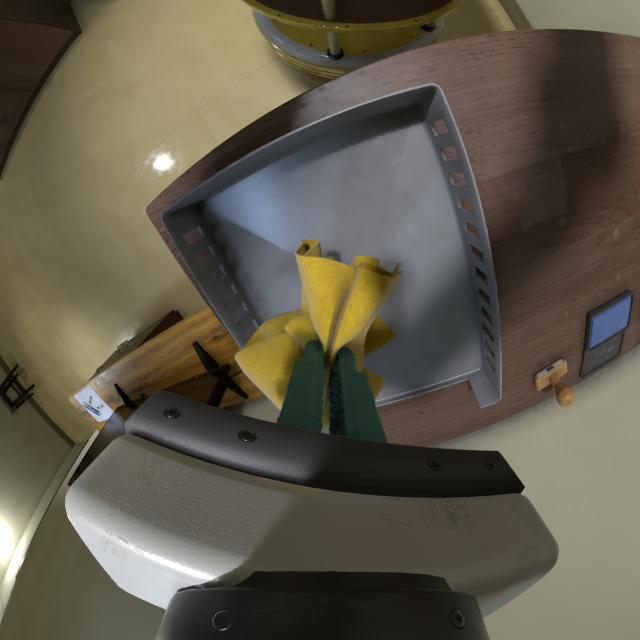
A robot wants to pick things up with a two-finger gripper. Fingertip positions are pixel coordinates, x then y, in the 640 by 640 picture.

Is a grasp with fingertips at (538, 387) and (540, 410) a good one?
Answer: No

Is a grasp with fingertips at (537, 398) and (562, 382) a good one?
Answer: No

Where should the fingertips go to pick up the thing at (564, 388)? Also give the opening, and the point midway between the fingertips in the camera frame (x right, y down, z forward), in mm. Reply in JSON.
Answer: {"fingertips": [[548, 394], [570, 384]], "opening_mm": 44, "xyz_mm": [356, 103, 300]}

